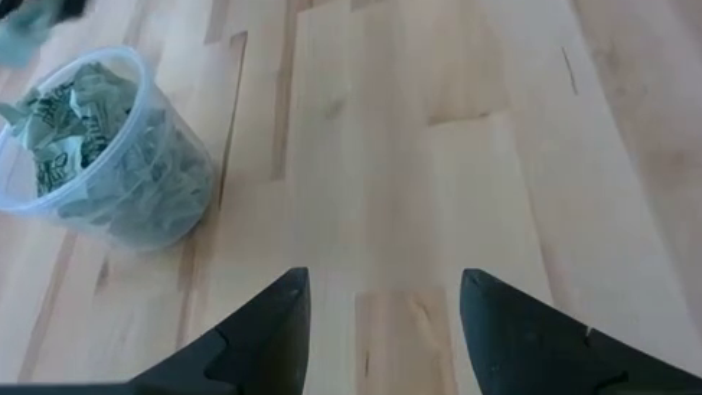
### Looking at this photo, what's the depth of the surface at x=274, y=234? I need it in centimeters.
~26.2 cm

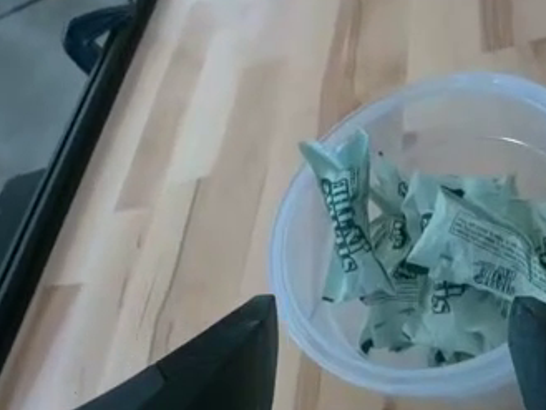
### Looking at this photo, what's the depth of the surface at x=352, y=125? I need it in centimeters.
~19.0 cm

